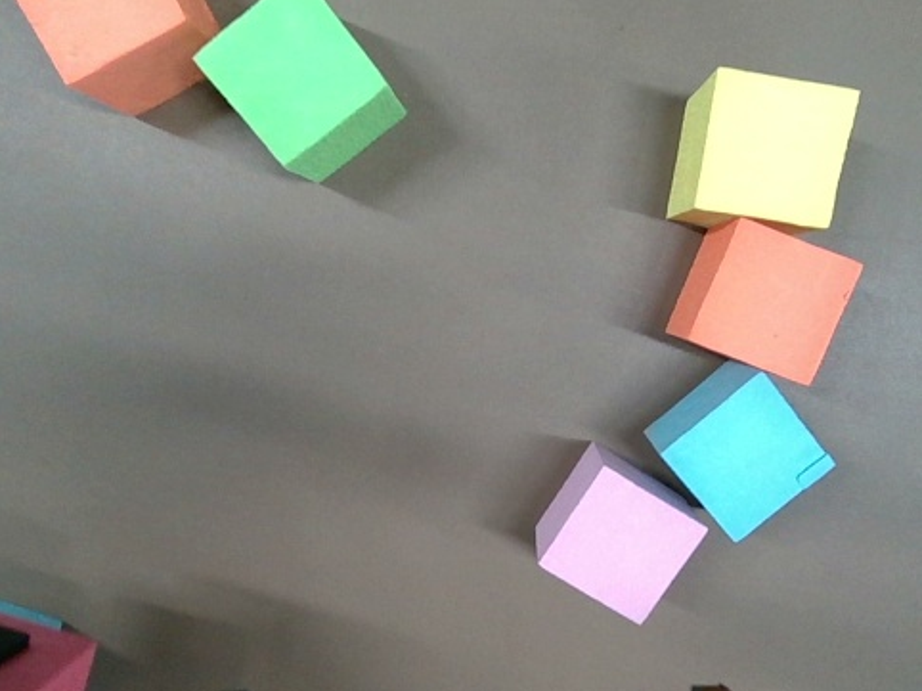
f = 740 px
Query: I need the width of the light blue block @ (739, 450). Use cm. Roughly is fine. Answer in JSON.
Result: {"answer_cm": 6}
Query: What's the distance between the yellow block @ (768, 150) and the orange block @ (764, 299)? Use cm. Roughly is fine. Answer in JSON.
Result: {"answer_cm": 6}
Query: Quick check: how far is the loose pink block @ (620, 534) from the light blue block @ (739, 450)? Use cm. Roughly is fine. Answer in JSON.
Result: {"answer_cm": 7}
